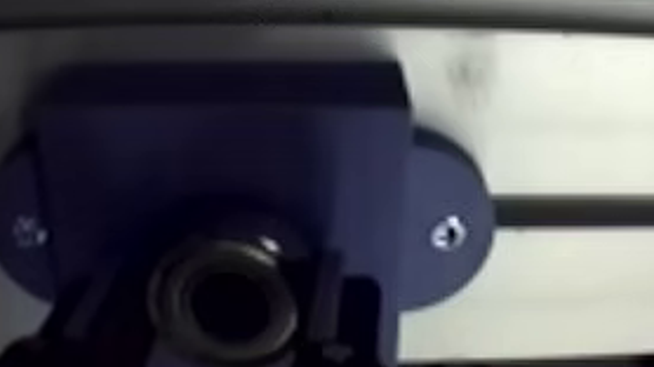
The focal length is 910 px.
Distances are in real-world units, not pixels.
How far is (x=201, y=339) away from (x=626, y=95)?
4.27 inches

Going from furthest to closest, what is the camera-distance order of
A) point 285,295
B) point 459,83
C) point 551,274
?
point 551,274, point 459,83, point 285,295

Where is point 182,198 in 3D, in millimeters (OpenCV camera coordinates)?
(-29, 3, 182)

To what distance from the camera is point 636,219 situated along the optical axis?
0.218 meters

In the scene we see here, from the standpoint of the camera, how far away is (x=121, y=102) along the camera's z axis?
17.5 centimetres

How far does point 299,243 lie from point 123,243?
0.124 ft

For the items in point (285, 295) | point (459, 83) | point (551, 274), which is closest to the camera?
point (285, 295)

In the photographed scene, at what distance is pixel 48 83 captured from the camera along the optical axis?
195 millimetres

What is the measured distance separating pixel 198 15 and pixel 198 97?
25 mm

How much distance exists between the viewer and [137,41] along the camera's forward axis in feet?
0.626

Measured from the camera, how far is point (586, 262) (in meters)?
0.219

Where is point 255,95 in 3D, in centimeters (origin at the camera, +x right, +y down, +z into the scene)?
(-1.4, -1.7, 17.8)

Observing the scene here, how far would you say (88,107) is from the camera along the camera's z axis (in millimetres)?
173

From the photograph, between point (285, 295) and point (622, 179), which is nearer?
point (285, 295)

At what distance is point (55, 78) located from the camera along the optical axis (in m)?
0.194

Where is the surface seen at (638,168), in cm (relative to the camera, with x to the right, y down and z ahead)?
(7.4, -0.4, 20.6)

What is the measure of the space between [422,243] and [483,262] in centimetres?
1.6

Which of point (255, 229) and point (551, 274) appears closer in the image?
point (255, 229)

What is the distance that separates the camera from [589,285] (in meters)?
0.223

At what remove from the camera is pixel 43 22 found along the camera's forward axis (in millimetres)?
192

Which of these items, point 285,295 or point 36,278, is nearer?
point 285,295

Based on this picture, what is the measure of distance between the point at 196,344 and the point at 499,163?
8.0 centimetres

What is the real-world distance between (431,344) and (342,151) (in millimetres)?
75
